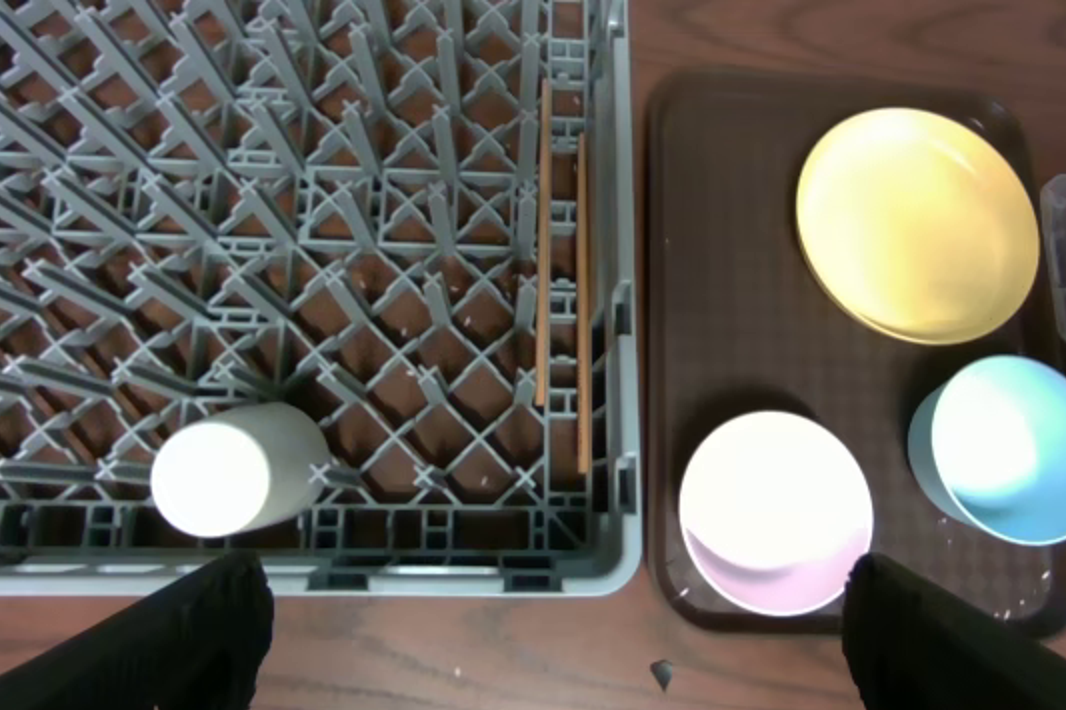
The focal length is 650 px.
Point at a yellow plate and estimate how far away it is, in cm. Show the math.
Pixel: (915, 209)
Edges: (826, 135), (1007, 317)
Size in pixels = √((1007 − 826)² + (317 − 135)²) = 257 px
Real size ≈ 18.4 cm
Depth = focal length × real size / size in pixels = 650 × 18.4 / 257 = 46.5 cm
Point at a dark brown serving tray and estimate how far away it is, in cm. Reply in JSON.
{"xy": [755, 347], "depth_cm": 45.7}
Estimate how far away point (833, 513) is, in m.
0.408
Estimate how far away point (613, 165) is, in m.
0.383
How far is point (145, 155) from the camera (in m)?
0.437
